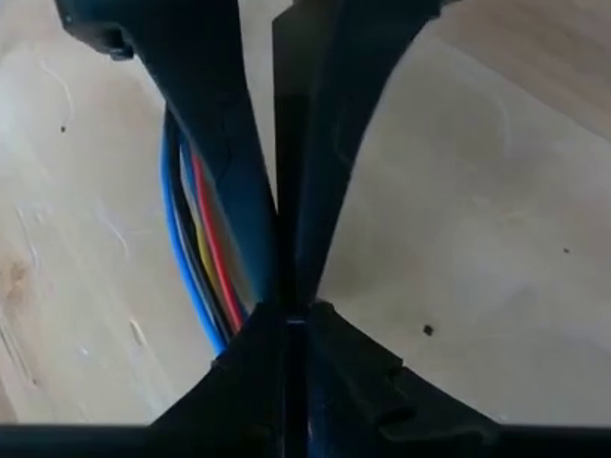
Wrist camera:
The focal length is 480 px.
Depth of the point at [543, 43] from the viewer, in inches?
I'd say 6.4 in.
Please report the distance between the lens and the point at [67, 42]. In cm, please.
I'd estimate 20.0 cm.
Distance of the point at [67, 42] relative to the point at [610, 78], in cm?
About 20.1 cm, straight-line.
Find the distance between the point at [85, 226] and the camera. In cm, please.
That's 15.4 cm.
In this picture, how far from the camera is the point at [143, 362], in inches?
The depth is 5.1 in.
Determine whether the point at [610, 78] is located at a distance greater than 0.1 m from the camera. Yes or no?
Yes
